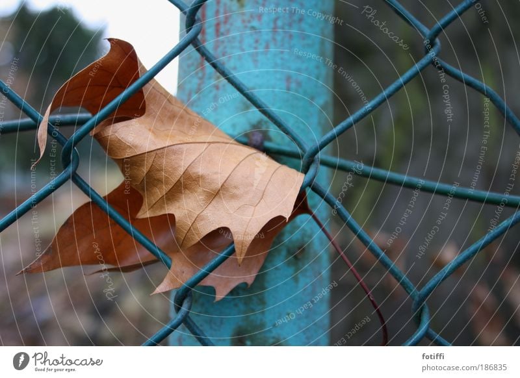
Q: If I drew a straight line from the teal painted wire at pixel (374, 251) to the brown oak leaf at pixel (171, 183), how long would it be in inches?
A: It comes to 2.5 in.
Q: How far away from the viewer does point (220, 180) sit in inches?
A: Around 9.1 in.
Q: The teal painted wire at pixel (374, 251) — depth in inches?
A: 9.7 in from the camera.
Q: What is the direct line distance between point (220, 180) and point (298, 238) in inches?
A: Around 1.4 in.
